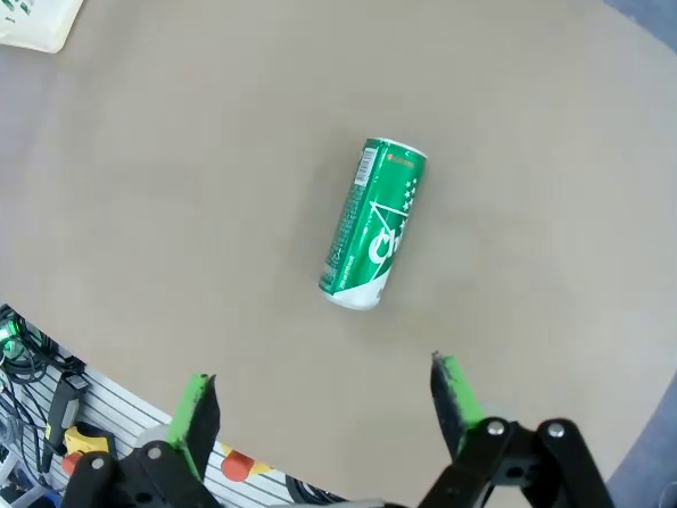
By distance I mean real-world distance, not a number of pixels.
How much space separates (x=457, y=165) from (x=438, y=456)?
0.281 meters

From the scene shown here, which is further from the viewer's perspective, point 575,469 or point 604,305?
point 604,305

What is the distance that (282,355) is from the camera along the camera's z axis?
14.77 inches

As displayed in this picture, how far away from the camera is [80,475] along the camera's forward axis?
0.077 m

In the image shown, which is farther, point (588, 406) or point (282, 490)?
point (282, 490)

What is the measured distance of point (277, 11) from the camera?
1.116 ft

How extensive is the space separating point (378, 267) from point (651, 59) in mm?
360

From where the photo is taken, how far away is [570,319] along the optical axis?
1.100 feet

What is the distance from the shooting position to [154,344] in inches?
15.52

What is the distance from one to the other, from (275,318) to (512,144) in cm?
26.6

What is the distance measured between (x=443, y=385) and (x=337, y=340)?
0.247m

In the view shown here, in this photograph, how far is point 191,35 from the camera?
13.90 inches

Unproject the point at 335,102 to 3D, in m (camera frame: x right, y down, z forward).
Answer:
(-0.003, -0.134, 0.343)

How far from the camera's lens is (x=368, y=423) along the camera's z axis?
1.220 ft

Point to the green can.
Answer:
(373, 223)

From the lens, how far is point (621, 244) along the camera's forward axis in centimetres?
32.0

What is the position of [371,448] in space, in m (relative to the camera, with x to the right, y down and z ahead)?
(0.034, 0.194, 0.374)

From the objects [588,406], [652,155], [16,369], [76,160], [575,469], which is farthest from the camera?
[16,369]
